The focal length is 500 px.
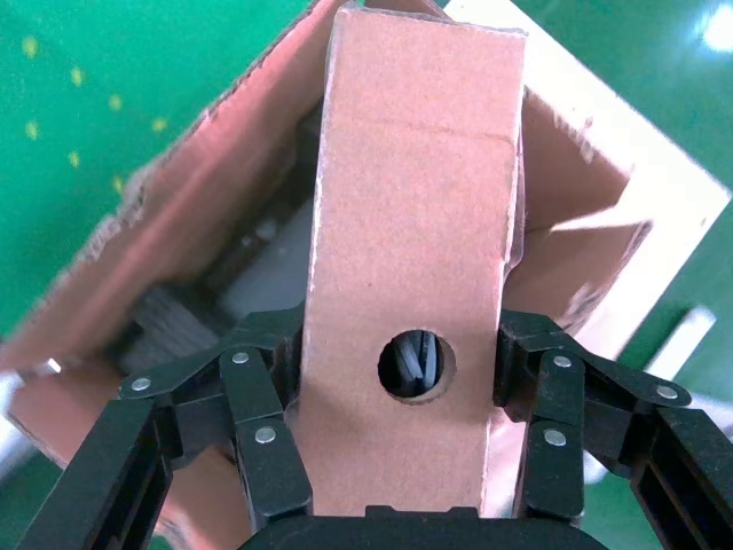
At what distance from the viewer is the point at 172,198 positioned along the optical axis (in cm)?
37.3

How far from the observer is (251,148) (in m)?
0.446

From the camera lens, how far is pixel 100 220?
1.776 ft

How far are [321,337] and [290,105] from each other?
373 millimetres

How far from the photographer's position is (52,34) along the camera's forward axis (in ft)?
1.727

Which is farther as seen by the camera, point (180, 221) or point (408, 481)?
point (180, 221)

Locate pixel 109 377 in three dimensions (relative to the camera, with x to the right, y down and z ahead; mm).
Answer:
(-237, 95, 458)

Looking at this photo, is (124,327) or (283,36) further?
(124,327)

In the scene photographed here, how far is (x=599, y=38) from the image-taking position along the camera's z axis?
603 millimetres

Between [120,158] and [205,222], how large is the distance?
0.467 ft

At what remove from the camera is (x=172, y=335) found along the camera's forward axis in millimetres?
466

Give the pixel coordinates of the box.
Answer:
[412,206]

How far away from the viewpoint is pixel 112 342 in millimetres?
485

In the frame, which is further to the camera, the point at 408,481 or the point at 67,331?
the point at 67,331

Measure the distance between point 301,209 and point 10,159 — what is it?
0.312 m

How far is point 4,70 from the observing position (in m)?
0.525

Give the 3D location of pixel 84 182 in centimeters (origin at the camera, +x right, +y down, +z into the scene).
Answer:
(-30.5, -9.9, 53.7)

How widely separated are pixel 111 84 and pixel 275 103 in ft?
0.773
